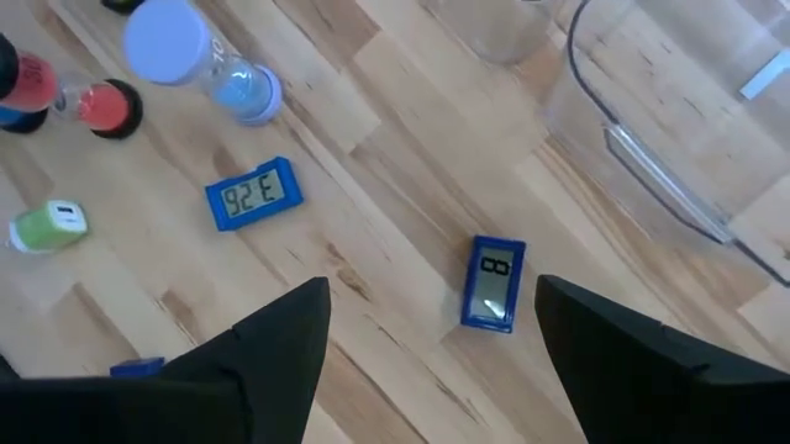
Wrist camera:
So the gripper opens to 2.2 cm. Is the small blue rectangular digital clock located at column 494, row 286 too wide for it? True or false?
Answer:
true
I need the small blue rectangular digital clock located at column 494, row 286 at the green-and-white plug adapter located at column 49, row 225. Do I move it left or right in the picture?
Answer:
left
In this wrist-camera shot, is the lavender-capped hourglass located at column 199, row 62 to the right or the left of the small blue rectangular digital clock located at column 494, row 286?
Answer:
left
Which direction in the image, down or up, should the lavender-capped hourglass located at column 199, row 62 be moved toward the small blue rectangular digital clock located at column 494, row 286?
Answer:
down
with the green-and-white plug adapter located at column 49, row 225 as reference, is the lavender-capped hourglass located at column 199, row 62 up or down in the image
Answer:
up
